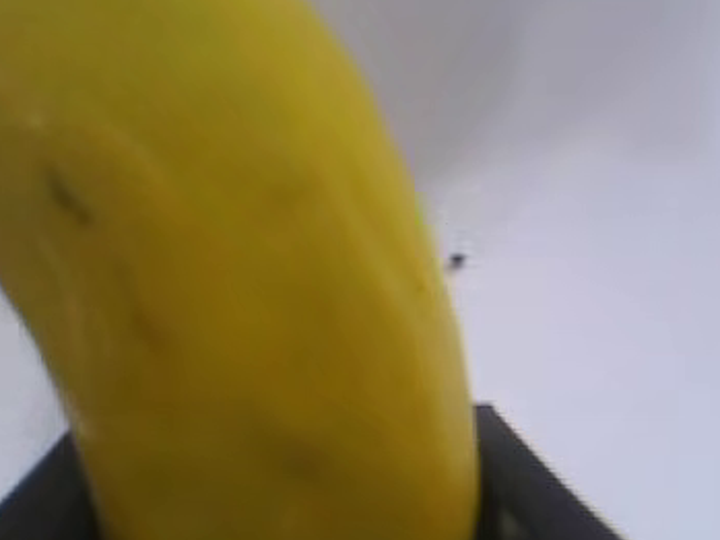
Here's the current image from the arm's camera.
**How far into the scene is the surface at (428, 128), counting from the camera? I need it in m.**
0.149 m

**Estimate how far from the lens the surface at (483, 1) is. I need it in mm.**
144 mm

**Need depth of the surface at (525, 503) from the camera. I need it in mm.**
97 mm

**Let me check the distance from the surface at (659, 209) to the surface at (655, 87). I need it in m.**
0.018 m

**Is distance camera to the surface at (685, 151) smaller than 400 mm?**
Yes

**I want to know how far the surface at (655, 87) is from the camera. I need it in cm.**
15.1 cm

